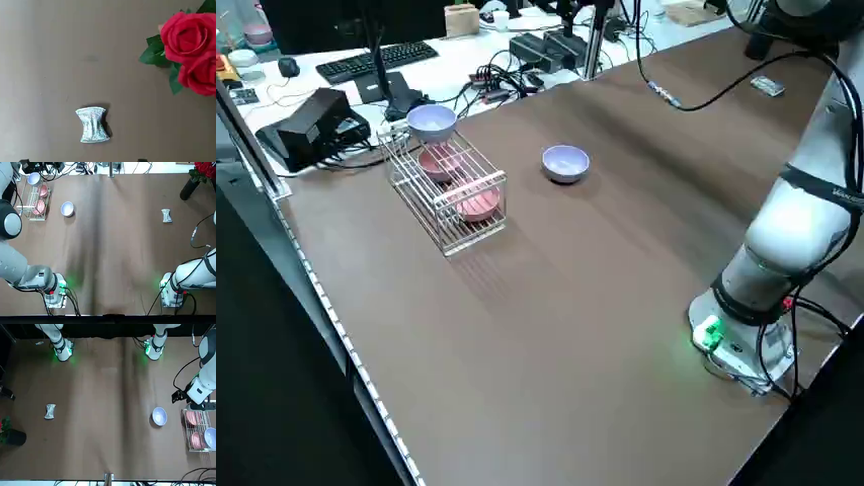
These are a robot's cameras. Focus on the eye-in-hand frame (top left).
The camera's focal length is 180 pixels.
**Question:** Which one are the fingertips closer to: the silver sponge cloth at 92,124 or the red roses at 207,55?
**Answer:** The red roses.

